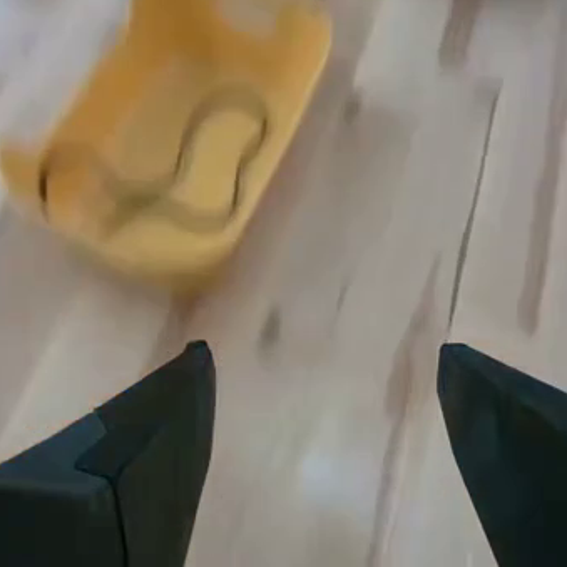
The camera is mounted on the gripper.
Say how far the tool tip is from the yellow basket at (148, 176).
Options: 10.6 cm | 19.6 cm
19.6 cm
